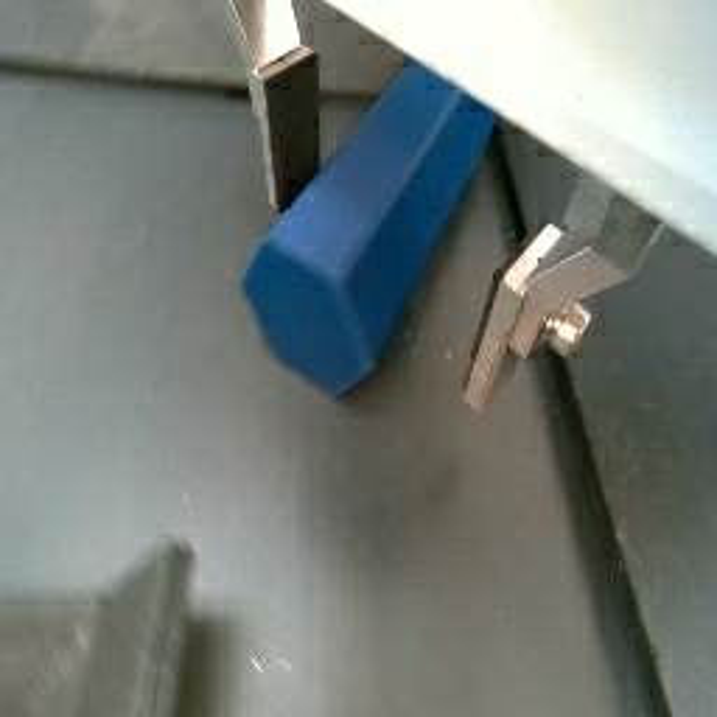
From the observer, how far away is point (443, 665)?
122 millimetres

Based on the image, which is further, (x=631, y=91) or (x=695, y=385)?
(x=695, y=385)

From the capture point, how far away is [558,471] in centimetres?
15.3

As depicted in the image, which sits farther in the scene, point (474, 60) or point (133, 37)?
point (133, 37)

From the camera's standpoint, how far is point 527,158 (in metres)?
0.214

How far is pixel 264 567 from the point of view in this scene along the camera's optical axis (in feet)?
0.430

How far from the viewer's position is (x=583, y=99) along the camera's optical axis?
67mm

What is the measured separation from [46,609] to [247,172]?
0.530 feet

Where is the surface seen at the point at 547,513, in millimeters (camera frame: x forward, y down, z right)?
(145, 38, 66)

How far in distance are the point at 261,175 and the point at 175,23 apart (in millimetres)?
87

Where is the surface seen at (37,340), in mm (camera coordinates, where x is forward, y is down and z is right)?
(163, -6, -117)

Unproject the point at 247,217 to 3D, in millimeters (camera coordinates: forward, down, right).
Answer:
(203, -50, -47)

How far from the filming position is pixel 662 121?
0.061m

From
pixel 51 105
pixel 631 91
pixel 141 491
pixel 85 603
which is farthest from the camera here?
pixel 51 105

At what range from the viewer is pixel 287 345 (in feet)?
0.523

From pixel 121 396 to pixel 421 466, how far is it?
10.7 centimetres

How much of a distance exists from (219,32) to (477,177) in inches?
5.98

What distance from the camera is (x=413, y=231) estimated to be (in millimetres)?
157

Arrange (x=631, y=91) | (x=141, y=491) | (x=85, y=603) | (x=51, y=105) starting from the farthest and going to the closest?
(x=51, y=105) > (x=141, y=491) > (x=85, y=603) > (x=631, y=91)

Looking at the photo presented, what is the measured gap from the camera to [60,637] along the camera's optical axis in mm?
113

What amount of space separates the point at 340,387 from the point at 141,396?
0.232 ft

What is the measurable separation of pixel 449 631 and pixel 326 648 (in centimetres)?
3.6
